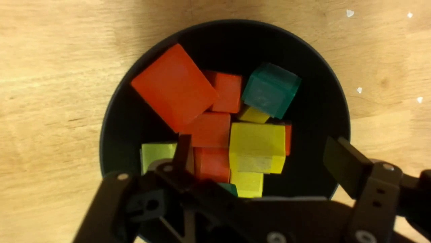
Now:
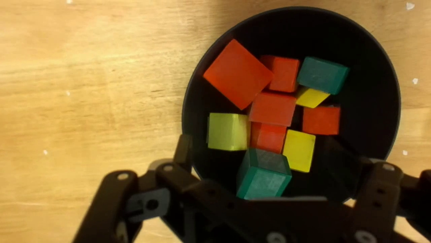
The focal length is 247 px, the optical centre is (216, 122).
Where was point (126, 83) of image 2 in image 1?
[32, 113]
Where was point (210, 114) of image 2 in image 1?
[143, 145]
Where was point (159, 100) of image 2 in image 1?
[80, 130]
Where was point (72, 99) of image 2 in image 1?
out of view
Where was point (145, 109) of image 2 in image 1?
[63, 143]
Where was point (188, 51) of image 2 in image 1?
[111, 69]
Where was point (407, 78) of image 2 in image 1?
[352, 88]
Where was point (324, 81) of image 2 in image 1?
[271, 102]
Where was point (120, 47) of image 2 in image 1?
[17, 68]
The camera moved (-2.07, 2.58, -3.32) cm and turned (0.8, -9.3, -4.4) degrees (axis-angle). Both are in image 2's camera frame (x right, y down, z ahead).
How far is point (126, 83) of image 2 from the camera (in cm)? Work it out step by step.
In image 1: (32, 113)
Lens distortion: small
Corrected for the turn = (32, 113) rotated by (-0.8, 9.3, 4.4) degrees = (89, 106)
Parallax in x = 89 − 126 = -37 px
Pixels from centre = 89 − 216 = -127 px
Depth = (focal length × move right − pixels from centre × move ahead) / parallax = (247 × (-2.07) − (-127) × (-3.32)) / (-37) = (-511.29 − 421.64) / (-37) = -932.93 / (-37) = 25.2 cm
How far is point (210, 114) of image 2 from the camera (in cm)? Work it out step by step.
In image 1: (143, 145)
Lens distortion: small
Corrected for the turn = (143, 145) rotated by (-0.8, 9.3, 4.4) degrees = (183, 144)
Parallax in y = 144 − 114 = 30 px
Pixels from centre = 144 − 122 = 22 px
Depth = (focal length × move down − pixels from centre × move ahead) / parallax = (247 × 2.58 − 22 × (-3.32)) / 30 = (637.26 − (-73.04)) / 30 = 710.3 / 30 = 23.7 cm
